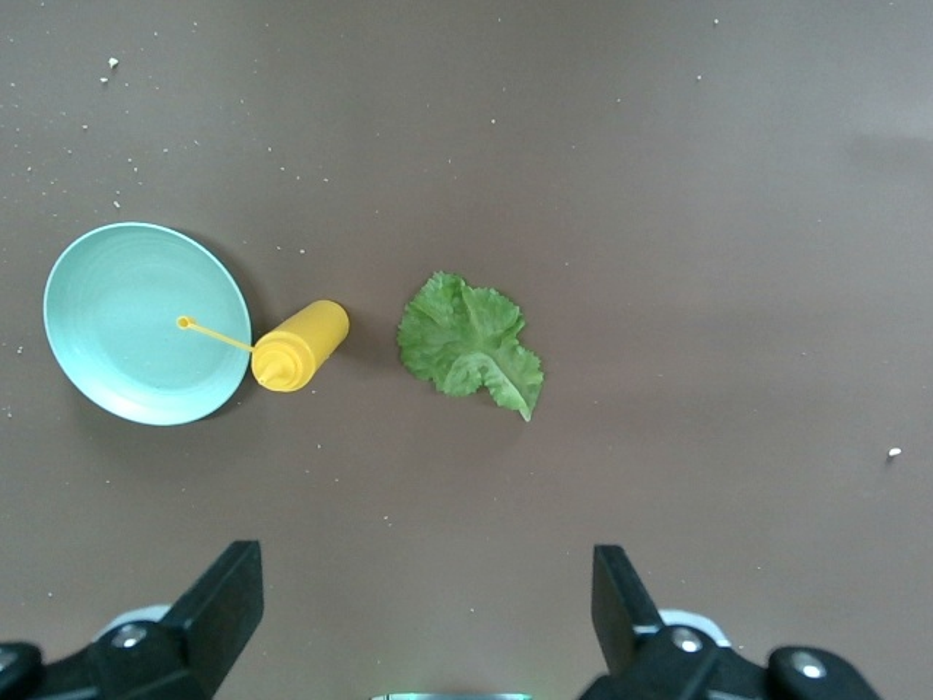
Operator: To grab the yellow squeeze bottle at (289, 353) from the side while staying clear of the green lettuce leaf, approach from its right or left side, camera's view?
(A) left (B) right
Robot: A
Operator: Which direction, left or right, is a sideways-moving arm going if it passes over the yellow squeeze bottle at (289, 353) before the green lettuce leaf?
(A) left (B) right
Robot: B
